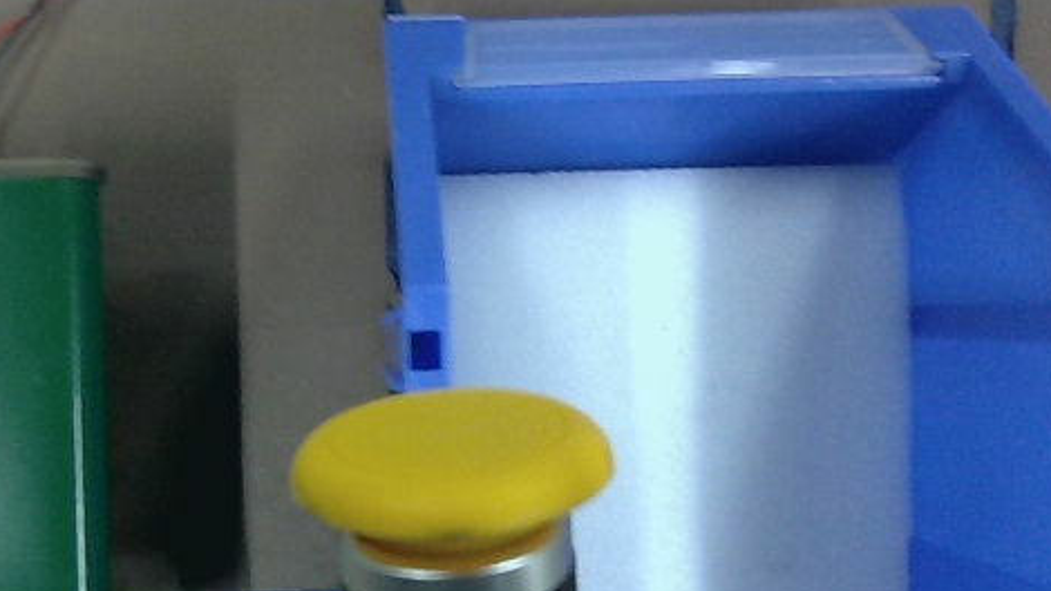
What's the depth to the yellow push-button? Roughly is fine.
about 13 centimetres
